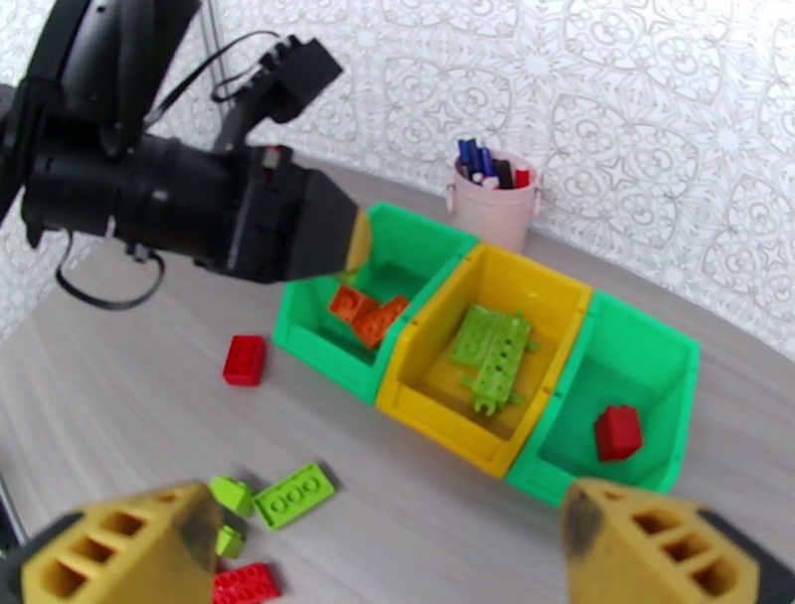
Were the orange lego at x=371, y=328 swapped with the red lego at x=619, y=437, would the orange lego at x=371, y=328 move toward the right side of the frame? Yes
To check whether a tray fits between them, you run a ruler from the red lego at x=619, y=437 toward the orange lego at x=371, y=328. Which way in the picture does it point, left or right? Left
